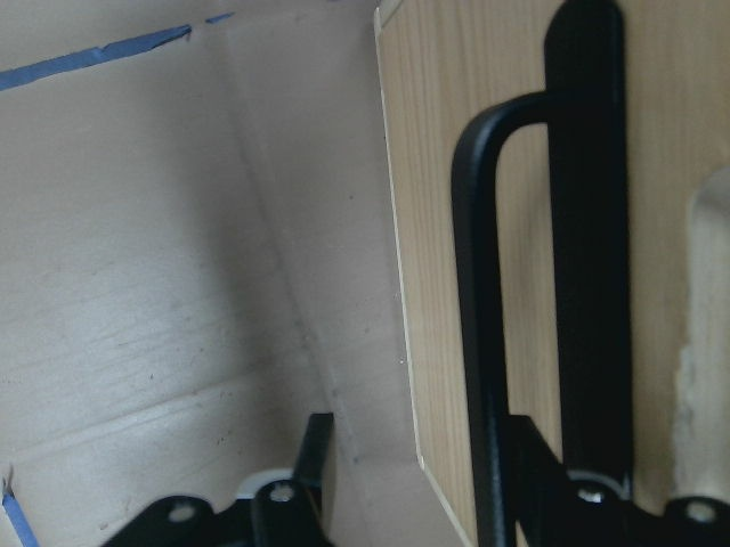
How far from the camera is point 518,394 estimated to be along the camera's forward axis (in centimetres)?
19.7

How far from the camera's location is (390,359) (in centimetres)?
40.4

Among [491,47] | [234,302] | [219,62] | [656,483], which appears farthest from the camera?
[234,302]

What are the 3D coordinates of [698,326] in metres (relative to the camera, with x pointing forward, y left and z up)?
(0.121, -0.076, -0.012)

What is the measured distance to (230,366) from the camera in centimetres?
38.3

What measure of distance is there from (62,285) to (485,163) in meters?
0.318

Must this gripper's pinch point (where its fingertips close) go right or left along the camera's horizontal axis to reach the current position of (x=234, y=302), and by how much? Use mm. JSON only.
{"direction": "left", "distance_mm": 107}

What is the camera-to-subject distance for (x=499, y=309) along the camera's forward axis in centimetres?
14.4

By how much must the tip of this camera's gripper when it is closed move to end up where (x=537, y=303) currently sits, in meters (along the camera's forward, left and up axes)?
(0.017, -0.044, 0.048)

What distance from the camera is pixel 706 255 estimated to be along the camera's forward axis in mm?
117

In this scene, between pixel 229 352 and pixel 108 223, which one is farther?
pixel 229 352

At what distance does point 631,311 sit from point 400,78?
8.91 inches

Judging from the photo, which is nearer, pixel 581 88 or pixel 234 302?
pixel 581 88

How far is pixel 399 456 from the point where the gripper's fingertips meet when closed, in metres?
0.275

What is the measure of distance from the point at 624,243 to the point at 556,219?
0.072ft

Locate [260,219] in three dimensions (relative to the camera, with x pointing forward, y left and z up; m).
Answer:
(0.368, 0.075, 0.039)

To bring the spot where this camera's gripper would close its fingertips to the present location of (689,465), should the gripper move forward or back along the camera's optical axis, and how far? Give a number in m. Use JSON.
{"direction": "back", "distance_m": 0.033}

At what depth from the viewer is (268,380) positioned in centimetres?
39.0

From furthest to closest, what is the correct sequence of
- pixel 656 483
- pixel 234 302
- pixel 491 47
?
pixel 234 302 → pixel 491 47 → pixel 656 483

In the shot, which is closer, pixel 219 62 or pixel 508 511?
pixel 508 511

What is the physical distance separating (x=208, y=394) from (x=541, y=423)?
268mm

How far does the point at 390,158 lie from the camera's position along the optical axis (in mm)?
372

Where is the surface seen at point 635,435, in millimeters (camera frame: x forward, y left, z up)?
(142, -72, -43)

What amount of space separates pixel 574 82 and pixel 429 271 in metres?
0.183

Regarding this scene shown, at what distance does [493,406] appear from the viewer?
143 mm

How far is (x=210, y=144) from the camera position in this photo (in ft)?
1.158
